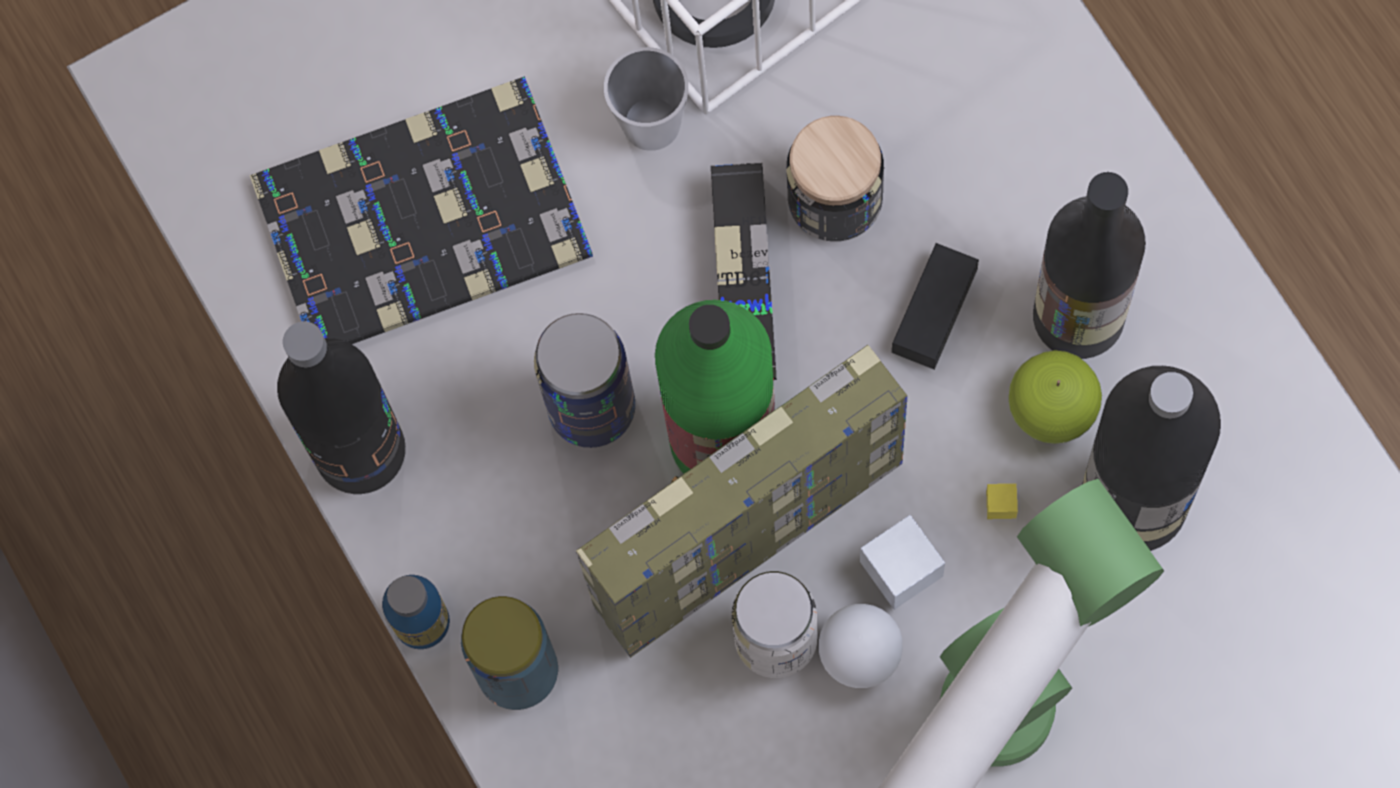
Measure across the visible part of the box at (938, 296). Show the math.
Real span ≈ 10.0 cm
Edges: (911, 360), (958, 251)
Span in pixels = √((958 − 911)² + (360 − 251)²) = 119 px
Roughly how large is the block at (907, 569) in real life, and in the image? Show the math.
Real span ≈ 5.5 cm
Edges: (882, 533), (921, 590)
Span in pixels = √((921 − 882)² + (590 − 533)²) = 69 px
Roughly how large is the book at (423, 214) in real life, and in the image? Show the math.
Real span ≈ 24.4 cm
Edges: (282, 266), (558, 166)
Span in pixels = √((558 − 282)² + (266 − 166)²) = 294 px
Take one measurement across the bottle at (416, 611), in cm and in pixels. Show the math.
Real span ≈ 4.4 cm
Edges: (391, 625), (441, 598)
Span in pixels = √((441 − 391)² + (625 − 598)²) = 57 px
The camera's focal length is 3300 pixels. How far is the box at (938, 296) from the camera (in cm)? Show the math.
Depth = focal length × real span / span in pixels = 3300 × 10.0 / 119 = 277.3 cm
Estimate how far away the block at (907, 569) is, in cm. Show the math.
Depth = focal length × real span / span in pixels = 3300 × 5.5 / 69 = 263.0 cm
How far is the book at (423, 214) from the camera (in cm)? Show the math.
Depth = focal length × real span / span in pixels = 3300 × 24.4 / 294 = 273.9 cm
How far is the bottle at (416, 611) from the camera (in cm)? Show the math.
Depth = focal length × real span / span in pixels = 3300 × 4.4 / 57 = 254.7 cm
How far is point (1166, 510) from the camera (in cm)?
252.7
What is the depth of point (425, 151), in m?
2.76
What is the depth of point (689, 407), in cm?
246.2
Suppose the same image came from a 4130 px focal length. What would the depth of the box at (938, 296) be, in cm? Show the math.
Depth = focal length × real span / span in pixels = 4130 × 10.0 / 119 = 347.1 cm
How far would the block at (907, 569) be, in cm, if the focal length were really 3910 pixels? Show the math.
Depth = focal length × real span / span in pixels = 3910 × 5.5 / 69 = 311.7 cm
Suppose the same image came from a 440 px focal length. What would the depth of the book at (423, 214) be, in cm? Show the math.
Depth = focal length × real span / span in pixels = 440 × 24.4 / 294 = 36.5 cm
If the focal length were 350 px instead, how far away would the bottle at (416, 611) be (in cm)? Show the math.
Depth = focal length × real span / span in pixels = 350 × 4.4 / 57 = 27.0 cm
